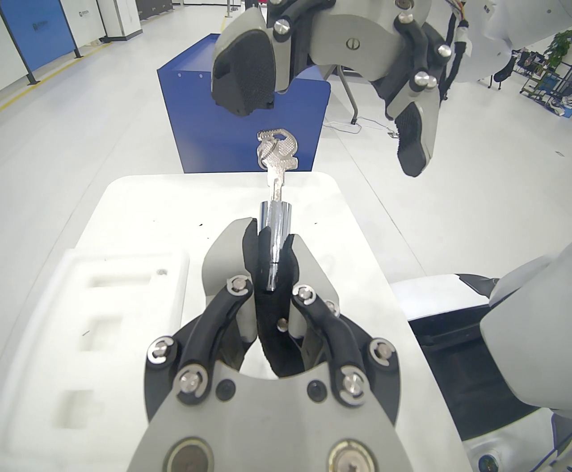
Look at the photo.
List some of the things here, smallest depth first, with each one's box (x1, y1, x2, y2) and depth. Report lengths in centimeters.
white foam tray: [0, 249, 189, 472], 23.2 cm
blue metal cabinet: [158, 34, 330, 173], 58.5 cm

